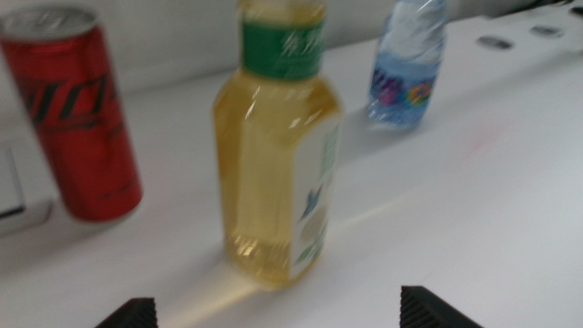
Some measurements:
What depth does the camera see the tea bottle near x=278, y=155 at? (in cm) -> Estimated at 19.4 centimetres.
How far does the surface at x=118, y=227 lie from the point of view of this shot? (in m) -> Close to 0.307 metres.
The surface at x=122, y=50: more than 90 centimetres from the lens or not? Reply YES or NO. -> NO
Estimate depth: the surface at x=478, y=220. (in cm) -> Looks like 31.9 centimetres.
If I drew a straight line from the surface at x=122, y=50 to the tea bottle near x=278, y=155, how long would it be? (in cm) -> It's about 29.5 centimetres.
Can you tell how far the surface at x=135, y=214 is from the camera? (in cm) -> It's roughly 31.6 centimetres from the lens.
